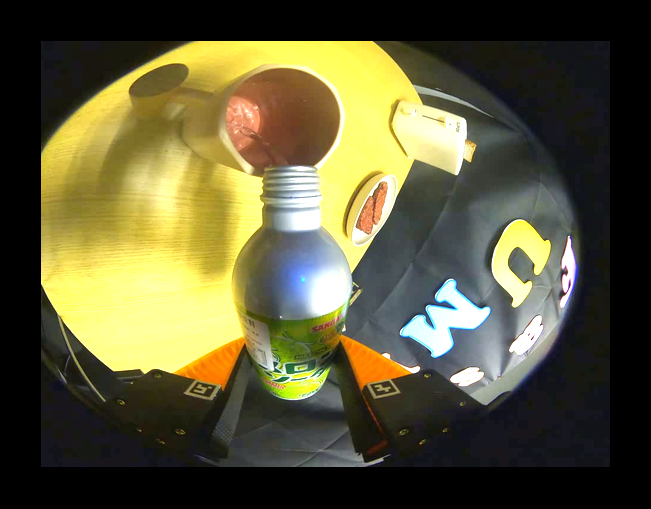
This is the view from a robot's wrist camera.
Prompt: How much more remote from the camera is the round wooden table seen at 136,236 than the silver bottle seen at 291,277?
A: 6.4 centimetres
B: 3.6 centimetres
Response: A

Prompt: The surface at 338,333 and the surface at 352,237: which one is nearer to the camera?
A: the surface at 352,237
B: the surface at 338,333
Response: B

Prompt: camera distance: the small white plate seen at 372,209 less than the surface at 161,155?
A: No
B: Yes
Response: A

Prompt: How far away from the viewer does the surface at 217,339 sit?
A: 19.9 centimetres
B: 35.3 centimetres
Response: B

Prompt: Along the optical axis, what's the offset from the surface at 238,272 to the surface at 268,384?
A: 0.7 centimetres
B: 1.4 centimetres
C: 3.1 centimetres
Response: C

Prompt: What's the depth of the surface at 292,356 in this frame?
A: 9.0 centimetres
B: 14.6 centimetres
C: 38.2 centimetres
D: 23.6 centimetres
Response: A

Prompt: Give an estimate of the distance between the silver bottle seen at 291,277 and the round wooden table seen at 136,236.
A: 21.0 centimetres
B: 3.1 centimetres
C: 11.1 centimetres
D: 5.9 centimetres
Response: A

